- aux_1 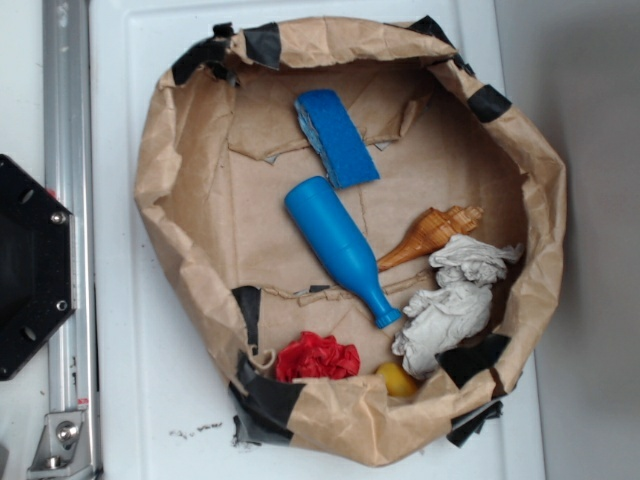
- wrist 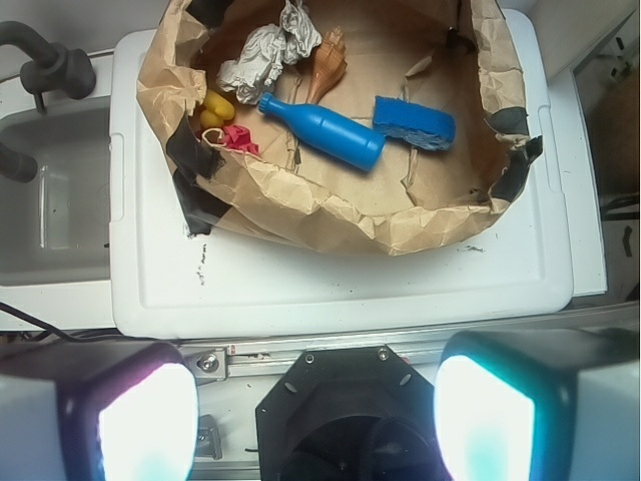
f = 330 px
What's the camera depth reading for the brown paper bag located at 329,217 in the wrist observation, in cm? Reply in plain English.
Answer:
It's roughly 18.4 cm from the lens.
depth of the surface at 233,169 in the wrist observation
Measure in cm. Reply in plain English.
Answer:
The depth is 18.8 cm.
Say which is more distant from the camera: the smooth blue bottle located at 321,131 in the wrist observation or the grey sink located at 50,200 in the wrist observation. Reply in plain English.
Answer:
The grey sink, it's more distant.
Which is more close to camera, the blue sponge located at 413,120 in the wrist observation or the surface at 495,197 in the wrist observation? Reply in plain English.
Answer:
The surface at 495,197 in the wrist observation, I think.
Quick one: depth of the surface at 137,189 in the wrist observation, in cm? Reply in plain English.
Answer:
About 30.6 cm from the camera.
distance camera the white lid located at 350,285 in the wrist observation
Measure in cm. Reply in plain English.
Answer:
Estimated at 29.5 cm.
